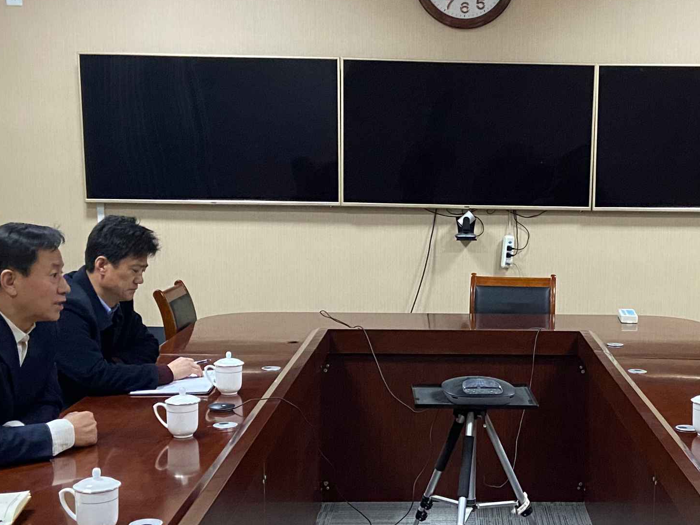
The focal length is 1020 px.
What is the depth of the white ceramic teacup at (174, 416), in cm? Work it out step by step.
Edge pixels: (154, 413), (198, 413)
Real size ≈ 10.5 cm
Size in pixels = 198 - 154 = 44 px
Distance = focal length * real size / size in pixels = 1020 * 10.5 / 44 = 243.4 cm
